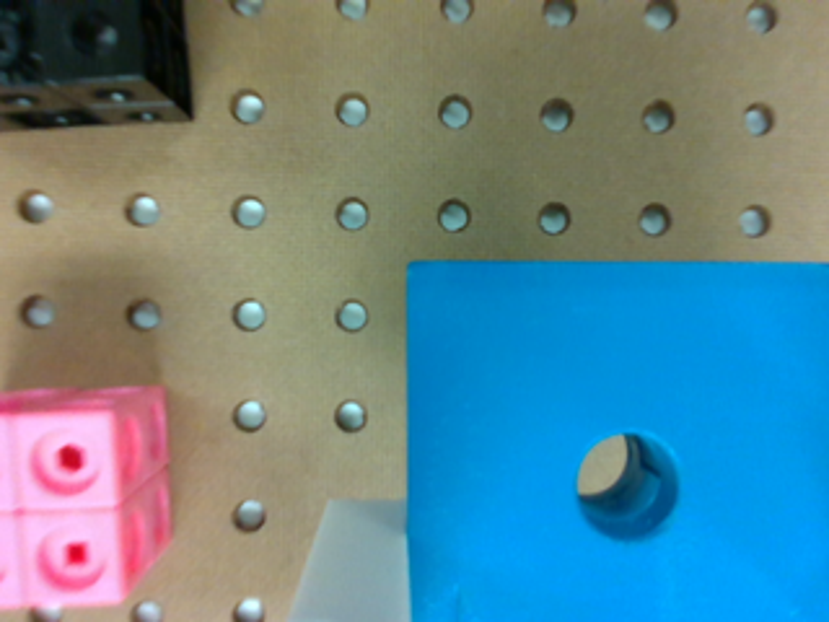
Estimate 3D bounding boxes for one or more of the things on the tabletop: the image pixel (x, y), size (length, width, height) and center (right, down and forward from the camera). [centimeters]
- pink cube block: [73, 449], [2.1, 2.0, 3.7], [-6.8, 2.7, 17.2] cm
- pink cube block: [81, 555], [2.1, 1.9, 3.6], [-6.7, 4.7, 17.4] cm

